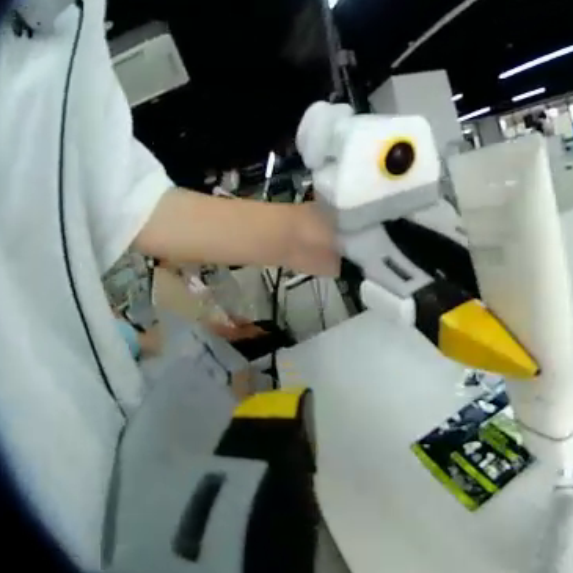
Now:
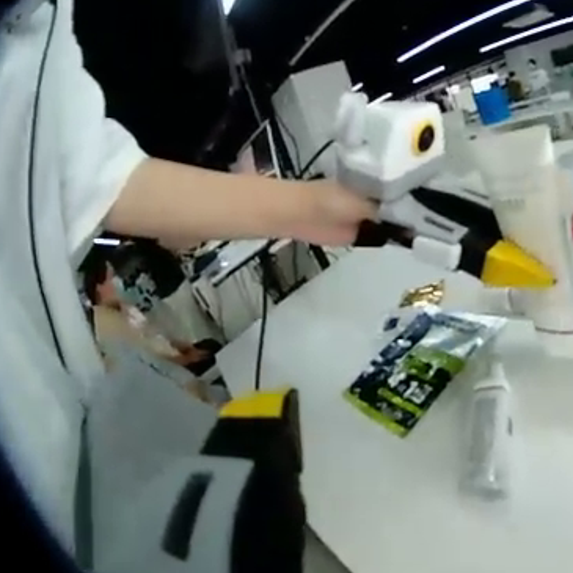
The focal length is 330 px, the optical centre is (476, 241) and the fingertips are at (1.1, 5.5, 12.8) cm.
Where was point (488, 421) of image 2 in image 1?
[568, 524]
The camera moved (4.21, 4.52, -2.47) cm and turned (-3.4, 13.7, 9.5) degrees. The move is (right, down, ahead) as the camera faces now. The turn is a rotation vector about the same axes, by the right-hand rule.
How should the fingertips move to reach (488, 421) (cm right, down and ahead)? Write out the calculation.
Match in image 1: (568, 524)
Lens distortion: too large to triangulate
Depth by eye ~ 19.7 cm
Right of the camera ~ 0.8 cm
Down from the camera ~ 12.0 cm
From the fingertips = (right, down, depth) - fingertips = (0.8, 12.0, 19.7) - (1.1, 5.5, 12.8) = (-0.3, 6.5, 6.9) cm
Between the fingers? no
